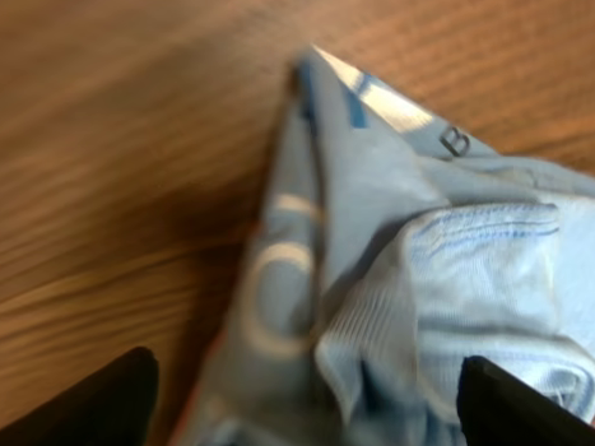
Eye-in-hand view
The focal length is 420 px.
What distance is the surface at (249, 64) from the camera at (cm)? 16.6 cm
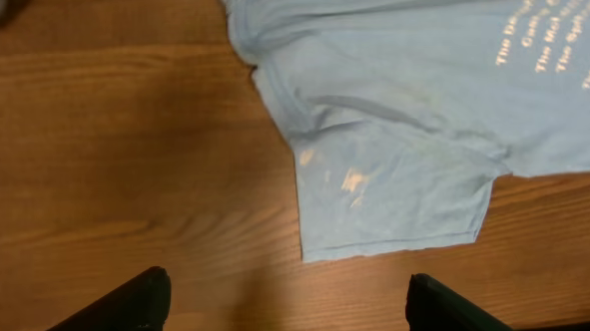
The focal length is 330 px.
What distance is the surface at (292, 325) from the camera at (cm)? 38.1 cm
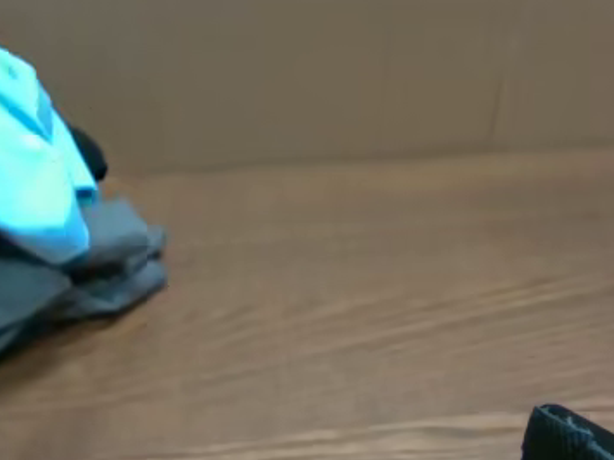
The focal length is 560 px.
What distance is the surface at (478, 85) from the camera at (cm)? 65.4 cm
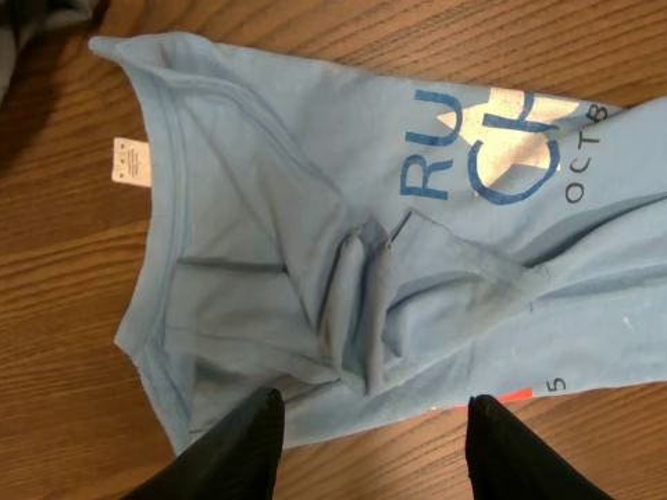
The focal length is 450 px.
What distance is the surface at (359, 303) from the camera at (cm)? 29.8 cm
